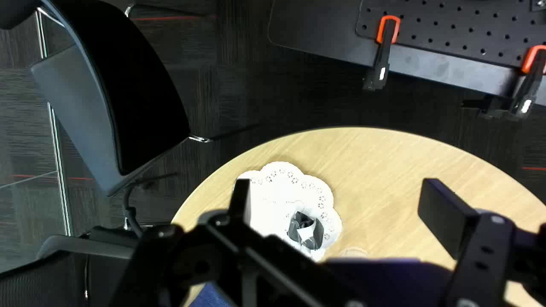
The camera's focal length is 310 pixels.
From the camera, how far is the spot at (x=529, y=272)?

It's roughly 11.3 centimetres from the lens.

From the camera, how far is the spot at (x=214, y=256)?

It's roughly 11.3 centimetres from the lens.

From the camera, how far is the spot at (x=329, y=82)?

It's roughly 129.8 centimetres from the lens.

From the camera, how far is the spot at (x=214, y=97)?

It's roughly 140.6 centimetres from the lens.

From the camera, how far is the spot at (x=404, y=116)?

It's roughly 127.2 centimetres from the lens.

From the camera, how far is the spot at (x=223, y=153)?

It's roughly 145.0 centimetres from the lens.

